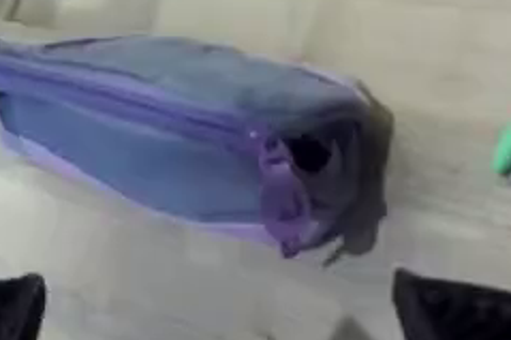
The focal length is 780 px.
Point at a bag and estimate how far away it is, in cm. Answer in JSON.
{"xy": [214, 133], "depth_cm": 28.8}
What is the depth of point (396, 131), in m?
0.347
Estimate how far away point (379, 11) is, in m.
0.360
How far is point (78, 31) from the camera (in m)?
0.453
